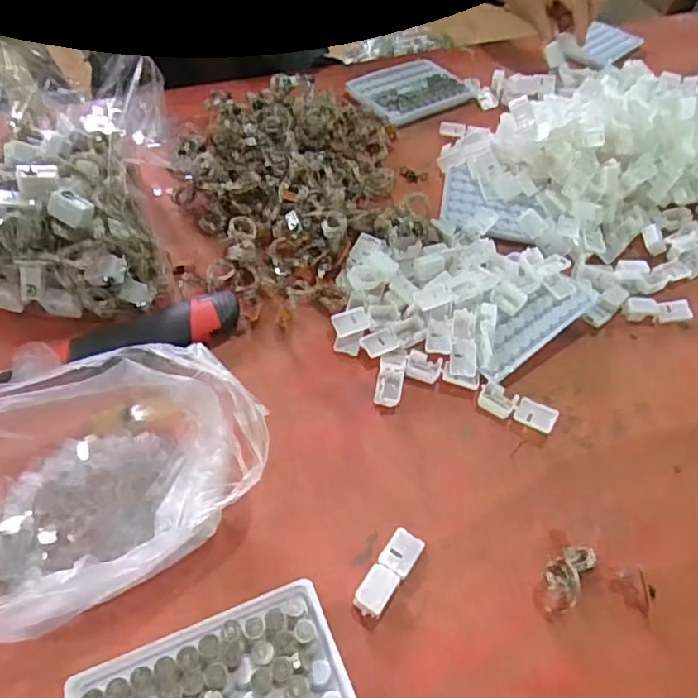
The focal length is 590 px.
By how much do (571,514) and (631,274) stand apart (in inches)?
9.64

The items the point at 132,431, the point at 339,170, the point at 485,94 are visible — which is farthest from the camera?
the point at 485,94

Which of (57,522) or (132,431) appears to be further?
(132,431)

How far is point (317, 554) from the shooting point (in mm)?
357

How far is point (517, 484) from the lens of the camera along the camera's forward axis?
396mm

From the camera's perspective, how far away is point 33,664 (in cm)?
30.5

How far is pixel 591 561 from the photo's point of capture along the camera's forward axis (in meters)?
0.354

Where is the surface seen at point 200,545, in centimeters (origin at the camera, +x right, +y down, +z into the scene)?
(-8.8, 11.6, 34.9)

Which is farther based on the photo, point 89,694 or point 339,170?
point 339,170

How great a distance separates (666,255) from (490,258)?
176mm

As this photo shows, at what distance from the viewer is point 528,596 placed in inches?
13.74

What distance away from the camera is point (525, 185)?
572mm

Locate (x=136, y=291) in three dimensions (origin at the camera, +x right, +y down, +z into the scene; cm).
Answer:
(-16.4, -4.4, 45.6)

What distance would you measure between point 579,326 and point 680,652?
24.2 cm

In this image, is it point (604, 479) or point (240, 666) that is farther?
point (604, 479)

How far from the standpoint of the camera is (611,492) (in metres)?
0.396

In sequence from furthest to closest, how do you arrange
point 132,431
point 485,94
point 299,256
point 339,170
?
point 485,94 > point 339,170 > point 299,256 > point 132,431

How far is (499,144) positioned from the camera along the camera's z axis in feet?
1.972

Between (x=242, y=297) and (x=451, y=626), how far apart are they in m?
0.281

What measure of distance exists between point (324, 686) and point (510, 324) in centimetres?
29.4

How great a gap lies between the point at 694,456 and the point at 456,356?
182 millimetres

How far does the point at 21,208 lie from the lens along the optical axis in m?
0.410

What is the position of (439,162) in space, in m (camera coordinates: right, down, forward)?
(0.095, -0.195, 0.616)
